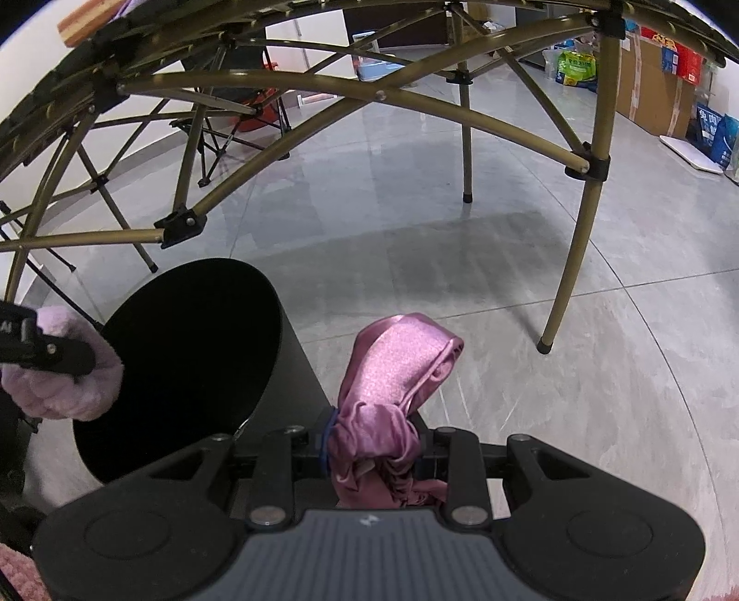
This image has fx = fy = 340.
closer one? the spot at (523, 340) / the spot at (369, 217)
Reply in plain English. Between the spot at (523, 340) and the spot at (369, 217), the lens is nearest to the spot at (523, 340).
Does the spot at (296, 265) appear closer to the camera than the spot at (390, 363) in this picture? Yes or no? No.
For the spot at (476, 281) and the spot at (519, 493), whose distance to the camera is larger? Reply in plain English. Of the spot at (476, 281) and the spot at (519, 493), the camera is farther from the spot at (476, 281).
From this vantage point, how far off is the spot at (224, 287)? Reply in plain English. Relative to the camera, the spot at (224, 287) sits at a depth of 31.0 cm.
